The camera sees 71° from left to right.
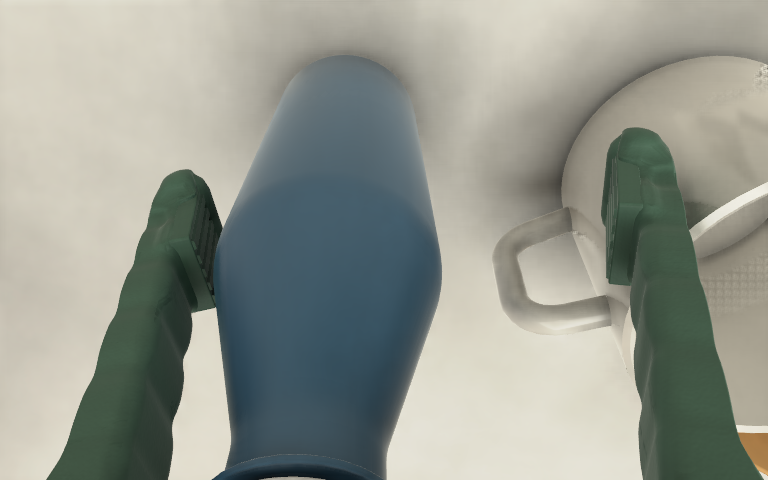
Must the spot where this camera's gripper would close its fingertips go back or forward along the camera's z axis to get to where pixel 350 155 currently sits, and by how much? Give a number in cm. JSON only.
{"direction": "back", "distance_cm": 3.9}

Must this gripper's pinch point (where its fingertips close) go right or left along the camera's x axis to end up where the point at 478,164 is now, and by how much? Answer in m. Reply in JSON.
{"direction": "right", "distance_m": 0.038}

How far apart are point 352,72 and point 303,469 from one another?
0.154 metres

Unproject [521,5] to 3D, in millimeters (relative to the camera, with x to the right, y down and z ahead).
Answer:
(54, -92, 210)

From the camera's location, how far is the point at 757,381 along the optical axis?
8.08 inches

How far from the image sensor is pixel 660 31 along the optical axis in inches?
8.39

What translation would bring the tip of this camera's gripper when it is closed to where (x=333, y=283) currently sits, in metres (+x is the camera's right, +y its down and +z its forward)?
(-0.016, 0.024, -0.070)

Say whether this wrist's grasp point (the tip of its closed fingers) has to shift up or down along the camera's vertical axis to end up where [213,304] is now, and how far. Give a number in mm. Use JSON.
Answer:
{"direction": "down", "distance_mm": 34}

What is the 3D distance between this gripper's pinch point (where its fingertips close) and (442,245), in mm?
103

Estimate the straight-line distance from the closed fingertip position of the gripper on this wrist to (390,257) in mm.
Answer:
63

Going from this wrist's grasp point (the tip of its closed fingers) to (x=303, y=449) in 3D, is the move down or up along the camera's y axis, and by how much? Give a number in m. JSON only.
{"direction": "down", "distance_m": 0.048}

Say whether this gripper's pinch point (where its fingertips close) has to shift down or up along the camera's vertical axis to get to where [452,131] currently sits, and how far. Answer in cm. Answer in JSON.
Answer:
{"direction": "up", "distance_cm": 3.3}

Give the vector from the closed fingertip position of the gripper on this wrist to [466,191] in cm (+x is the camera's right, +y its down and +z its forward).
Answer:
(3.3, -0.8, 8.1)

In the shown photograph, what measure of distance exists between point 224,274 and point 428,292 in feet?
0.154

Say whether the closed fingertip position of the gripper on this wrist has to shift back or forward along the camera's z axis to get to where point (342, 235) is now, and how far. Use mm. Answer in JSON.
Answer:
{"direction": "back", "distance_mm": 62}

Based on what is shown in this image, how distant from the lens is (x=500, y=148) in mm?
244

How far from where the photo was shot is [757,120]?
0.161m

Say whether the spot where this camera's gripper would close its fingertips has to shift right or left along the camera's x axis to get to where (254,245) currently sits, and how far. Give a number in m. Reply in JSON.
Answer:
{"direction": "left", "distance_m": 0.035}

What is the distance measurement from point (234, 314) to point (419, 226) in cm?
4.8

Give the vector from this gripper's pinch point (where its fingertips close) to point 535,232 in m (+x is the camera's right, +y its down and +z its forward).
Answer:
(0.059, 0.012, 0.056)
